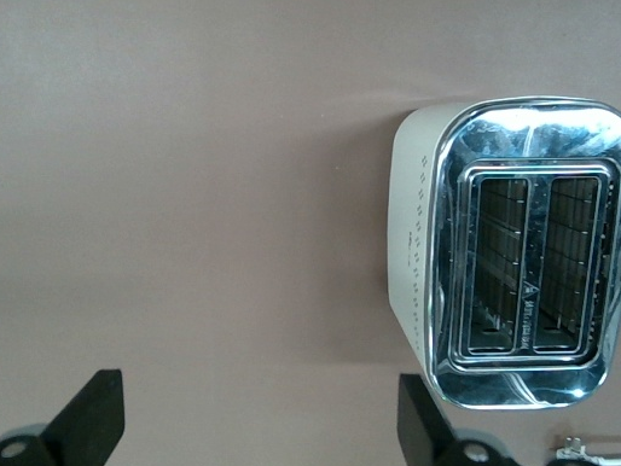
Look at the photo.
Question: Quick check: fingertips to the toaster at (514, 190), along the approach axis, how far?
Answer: Around 197mm

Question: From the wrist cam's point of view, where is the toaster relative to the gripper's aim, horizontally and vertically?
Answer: 179mm right and 55mm up

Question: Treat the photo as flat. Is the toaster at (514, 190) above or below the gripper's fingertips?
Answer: Above

